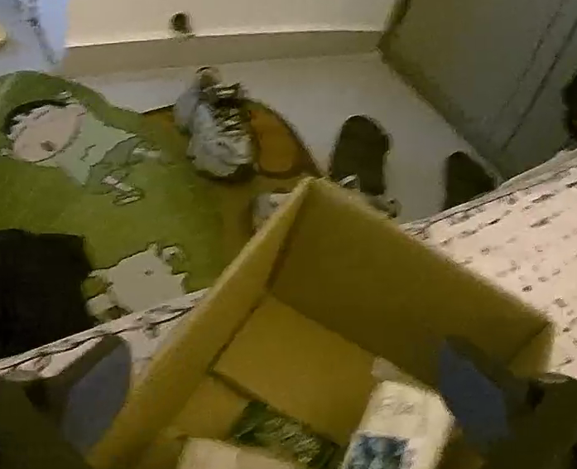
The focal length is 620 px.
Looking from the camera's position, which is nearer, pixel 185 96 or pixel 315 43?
pixel 185 96

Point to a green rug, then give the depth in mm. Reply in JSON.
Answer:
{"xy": [45, 159], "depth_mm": 1044}

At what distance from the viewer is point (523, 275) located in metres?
0.465

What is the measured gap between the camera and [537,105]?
4.443 ft

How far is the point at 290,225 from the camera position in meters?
0.338

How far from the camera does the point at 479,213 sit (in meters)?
0.494

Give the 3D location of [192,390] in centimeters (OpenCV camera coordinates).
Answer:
(-5.1, 8.3, 31.7)

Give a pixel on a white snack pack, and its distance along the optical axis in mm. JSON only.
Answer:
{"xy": [401, 442], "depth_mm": 275}

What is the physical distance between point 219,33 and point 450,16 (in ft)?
1.986

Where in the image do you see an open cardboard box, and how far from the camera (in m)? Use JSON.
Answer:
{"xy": [377, 258], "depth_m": 0.328}

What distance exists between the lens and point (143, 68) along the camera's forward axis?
1.312 m

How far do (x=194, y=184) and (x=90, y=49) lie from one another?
403 mm

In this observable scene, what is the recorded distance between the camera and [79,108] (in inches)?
45.67

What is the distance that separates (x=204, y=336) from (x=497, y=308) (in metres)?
0.150

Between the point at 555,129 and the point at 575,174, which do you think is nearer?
the point at 575,174

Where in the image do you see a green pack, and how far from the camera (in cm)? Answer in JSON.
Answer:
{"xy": [286, 434], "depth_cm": 29.3}

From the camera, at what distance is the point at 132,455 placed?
0.854 ft

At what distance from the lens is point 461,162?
1.416 meters

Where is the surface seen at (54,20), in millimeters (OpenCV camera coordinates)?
(-507, -456, 1206)

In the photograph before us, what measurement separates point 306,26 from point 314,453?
1.386 m

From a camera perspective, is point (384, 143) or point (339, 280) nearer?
point (339, 280)
